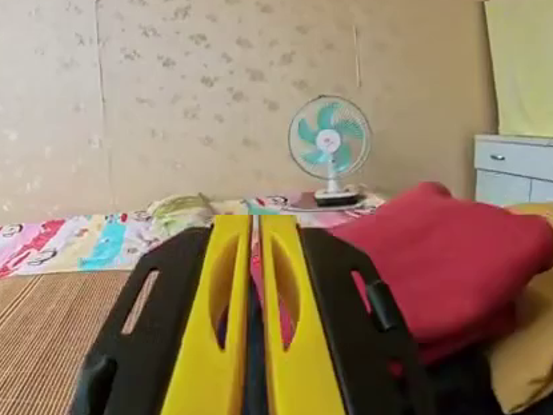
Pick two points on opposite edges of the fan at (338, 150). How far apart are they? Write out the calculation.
True span: about 38.4 cm
Edge pixels: (291, 150), (368, 150)
Apparent span = 368 - 291 = 77 px
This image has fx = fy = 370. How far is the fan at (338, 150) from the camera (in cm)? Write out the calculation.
Distance = focal length * true span / apparent span = 370 * 38.4 / 77 = 184.5 cm
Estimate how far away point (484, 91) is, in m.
2.133
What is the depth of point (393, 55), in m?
2.026
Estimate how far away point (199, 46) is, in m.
1.902
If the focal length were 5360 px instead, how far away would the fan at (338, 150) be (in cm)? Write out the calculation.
Distance = focal length * true span / apparent span = 5360 * 38.4 / 77 = 2673.0 cm
